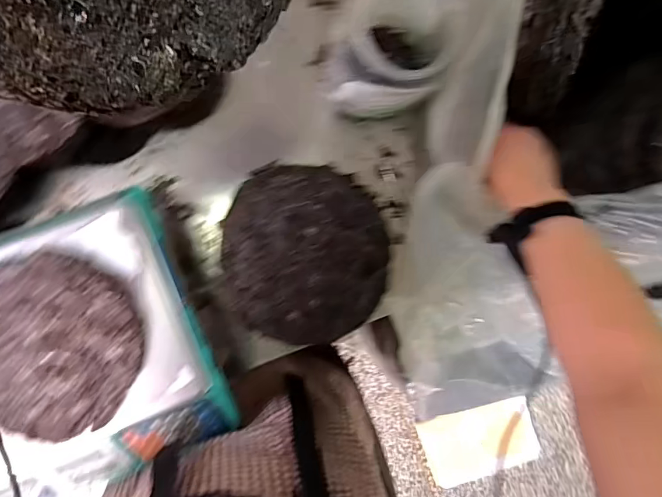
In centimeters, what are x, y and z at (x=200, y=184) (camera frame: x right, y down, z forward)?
(-19.6, -9.6, 67.3)

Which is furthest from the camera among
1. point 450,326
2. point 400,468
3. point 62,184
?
point 400,468

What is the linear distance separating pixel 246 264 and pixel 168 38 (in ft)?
0.990

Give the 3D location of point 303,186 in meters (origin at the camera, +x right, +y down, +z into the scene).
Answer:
(-0.031, -0.070, 0.511)

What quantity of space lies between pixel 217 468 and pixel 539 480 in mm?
1305

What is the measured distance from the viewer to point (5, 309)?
0.451 m

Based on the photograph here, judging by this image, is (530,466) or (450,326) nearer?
(450,326)

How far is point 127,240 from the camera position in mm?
478

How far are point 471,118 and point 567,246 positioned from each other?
6.85 inches

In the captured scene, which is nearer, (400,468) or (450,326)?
(450,326)

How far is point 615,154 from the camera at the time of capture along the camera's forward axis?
51.5 cm

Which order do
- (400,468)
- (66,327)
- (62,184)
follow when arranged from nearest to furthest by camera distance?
(66,327), (62,184), (400,468)

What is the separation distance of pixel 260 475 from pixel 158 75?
0.379 metres

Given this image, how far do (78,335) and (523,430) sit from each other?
4.406ft

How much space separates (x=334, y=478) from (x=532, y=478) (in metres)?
1.206

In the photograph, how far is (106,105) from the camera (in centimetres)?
22.5

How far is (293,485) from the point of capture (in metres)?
0.428

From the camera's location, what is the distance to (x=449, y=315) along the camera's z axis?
2.377ft

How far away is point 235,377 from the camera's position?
74.2 centimetres

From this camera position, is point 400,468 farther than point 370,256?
Yes

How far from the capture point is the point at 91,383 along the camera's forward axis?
467 millimetres

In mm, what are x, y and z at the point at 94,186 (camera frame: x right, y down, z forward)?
(-347, -91, 645)

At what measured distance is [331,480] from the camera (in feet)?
1.552
